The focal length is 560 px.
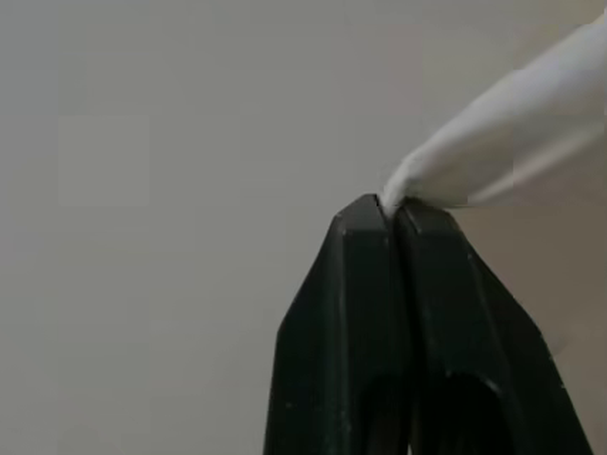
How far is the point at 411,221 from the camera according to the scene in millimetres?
79

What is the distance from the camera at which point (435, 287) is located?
68mm

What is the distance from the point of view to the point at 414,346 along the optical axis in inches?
2.62

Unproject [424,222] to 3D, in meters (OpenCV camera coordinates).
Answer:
(0.017, -0.001, 0.078)

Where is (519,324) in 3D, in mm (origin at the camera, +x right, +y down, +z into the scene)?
(26, 12, 68)

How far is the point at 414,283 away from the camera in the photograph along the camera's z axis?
0.070 m

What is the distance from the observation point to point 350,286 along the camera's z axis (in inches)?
2.78

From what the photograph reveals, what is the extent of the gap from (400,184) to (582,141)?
0.090 feet

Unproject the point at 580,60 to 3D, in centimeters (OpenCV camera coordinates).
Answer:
(4.1, -2.5, 7.9)

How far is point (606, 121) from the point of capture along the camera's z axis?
0.081m

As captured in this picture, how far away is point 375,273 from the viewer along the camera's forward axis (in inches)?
2.82

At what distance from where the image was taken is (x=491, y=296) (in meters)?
0.070

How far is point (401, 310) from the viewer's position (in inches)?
2.71

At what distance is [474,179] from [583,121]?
0.70 inches
